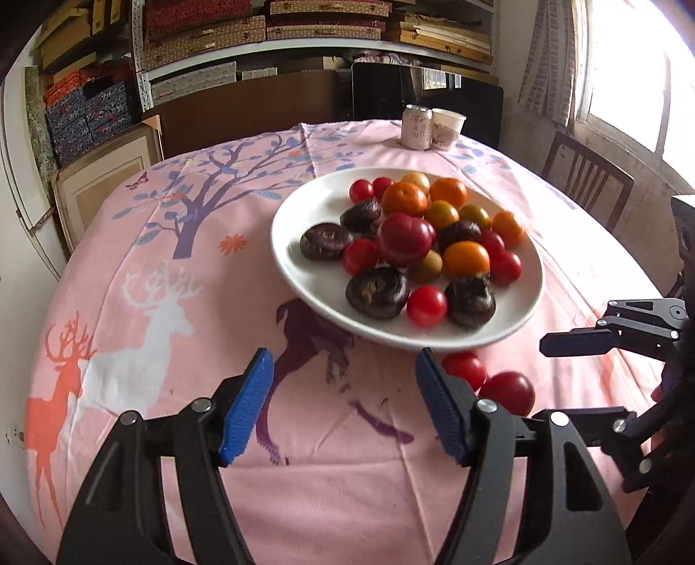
**Question:** Tell me the width of the red cherry tomato at pixel [425, 307] in the real world. Report lengths in millimeters.
**Answer:** ~28 millimeters.

**Question:** Estimate, in the real 3D scene, the distance from the red cherry tomato at pixel [425, 307] to the paper cup at pixel [447, 124]. Report lengths in millimeters.
**Answer:** ~463 millimeters.

**Question:** Which is the more distant of the paper cup at pixel [447, 124] and the red cherry tomato at pixel [425, 307]?
**Answer:** The paper cup.

**Question:** For this image, determine the depth of the white plate at pixel [322, 199]. Report lengths in millimeters.
**Answer:** ~279 millimeters.

